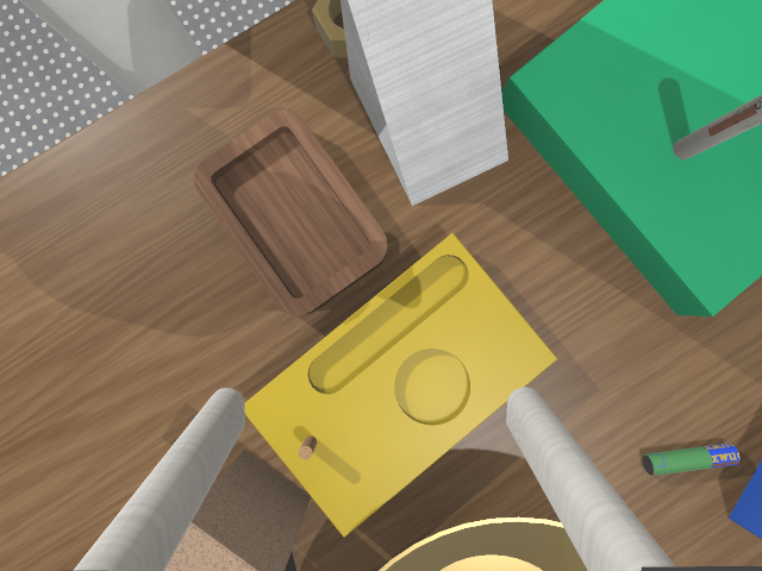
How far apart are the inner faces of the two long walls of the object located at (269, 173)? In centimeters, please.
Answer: 5
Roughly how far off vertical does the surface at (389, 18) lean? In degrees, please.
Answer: 41
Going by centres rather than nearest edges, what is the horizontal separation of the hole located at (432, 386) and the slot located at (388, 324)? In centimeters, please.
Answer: 4
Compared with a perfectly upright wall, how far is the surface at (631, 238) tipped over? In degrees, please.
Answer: 0
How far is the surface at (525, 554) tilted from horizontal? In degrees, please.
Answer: 50
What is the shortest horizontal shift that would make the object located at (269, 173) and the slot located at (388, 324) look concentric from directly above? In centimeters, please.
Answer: 7
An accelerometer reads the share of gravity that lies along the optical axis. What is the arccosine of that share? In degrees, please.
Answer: 2
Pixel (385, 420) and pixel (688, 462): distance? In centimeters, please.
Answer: 15
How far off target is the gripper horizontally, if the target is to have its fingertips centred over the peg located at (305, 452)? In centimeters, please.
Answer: 5
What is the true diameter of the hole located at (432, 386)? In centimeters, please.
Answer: 4
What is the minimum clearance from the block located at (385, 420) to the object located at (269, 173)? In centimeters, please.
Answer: 1
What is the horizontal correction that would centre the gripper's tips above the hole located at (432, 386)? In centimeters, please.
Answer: 3
